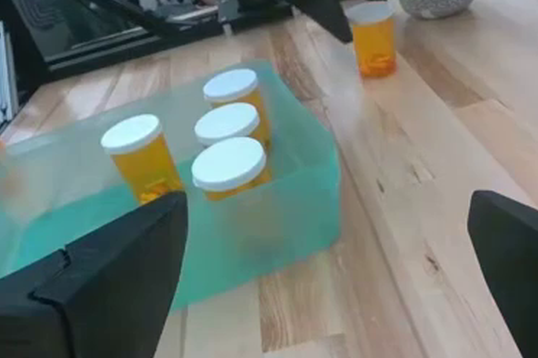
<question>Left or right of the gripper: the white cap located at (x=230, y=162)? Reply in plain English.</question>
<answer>Relative to my fingers, the white cap located at (x=230, y=162) is on my left.</answer>
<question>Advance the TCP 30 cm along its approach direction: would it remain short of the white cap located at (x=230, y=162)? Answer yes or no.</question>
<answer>No</answer>
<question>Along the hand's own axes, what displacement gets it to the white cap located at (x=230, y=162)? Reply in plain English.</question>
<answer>In the end effector's own frame, reaching the white cap located at (x=230, y=162) takes a move of 4.3 cm left, 5.8 cm down and 15.1 cm forward.</answer>
